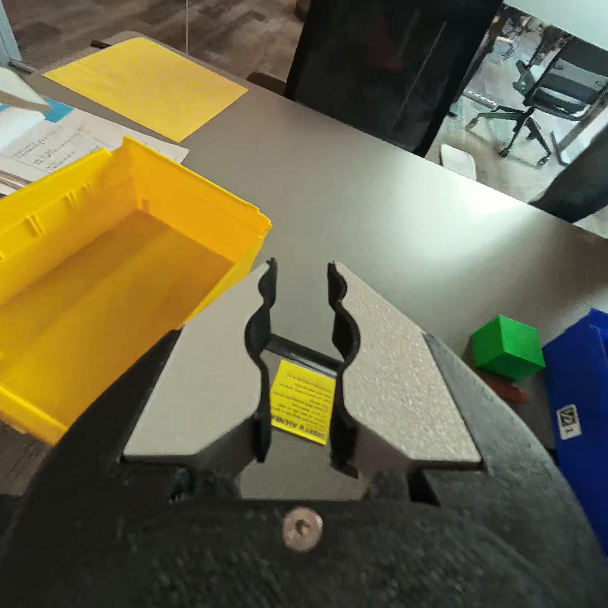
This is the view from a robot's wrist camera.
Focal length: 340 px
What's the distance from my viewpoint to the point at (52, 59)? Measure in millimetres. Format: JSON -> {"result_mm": 1771}
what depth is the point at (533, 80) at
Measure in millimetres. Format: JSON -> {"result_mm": 2303}
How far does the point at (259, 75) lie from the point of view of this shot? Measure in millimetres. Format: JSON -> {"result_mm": 865}
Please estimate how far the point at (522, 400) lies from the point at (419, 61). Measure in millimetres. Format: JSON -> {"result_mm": 890}
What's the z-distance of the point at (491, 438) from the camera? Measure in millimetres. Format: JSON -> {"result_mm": 68}
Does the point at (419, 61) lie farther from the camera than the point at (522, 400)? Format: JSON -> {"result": true}
